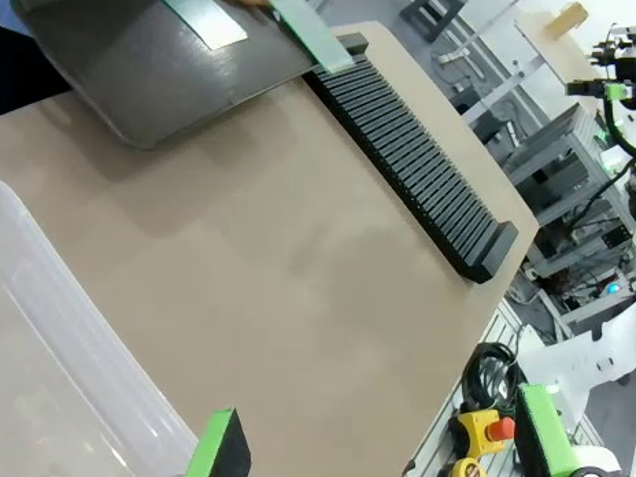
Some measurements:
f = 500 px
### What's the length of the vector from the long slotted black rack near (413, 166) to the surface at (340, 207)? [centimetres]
Around 19.3cm

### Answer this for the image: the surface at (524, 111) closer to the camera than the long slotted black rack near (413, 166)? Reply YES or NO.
NO

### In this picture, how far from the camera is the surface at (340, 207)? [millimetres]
Around 696mm

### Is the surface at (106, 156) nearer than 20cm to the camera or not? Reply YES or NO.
NO

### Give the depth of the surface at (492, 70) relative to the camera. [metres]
Around 3.741m

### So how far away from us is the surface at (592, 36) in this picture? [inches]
Around 135.6in

